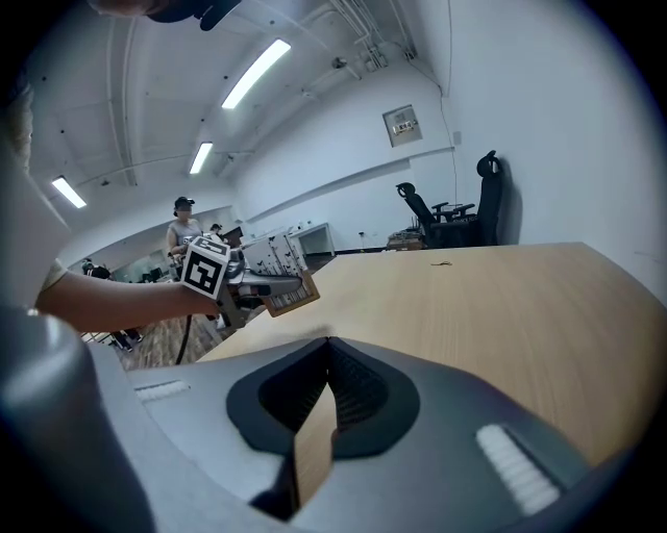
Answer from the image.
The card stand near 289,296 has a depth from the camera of 1 ft.
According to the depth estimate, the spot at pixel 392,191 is 7 ft from the camera.
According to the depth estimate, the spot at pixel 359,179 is 8 ft from the camera.
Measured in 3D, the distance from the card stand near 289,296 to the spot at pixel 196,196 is 17 ft.
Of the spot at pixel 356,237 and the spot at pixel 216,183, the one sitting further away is the spot at pixel 216,183.
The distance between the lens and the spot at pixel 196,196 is 11 ft.
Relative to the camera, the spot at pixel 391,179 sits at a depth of 7 ft.
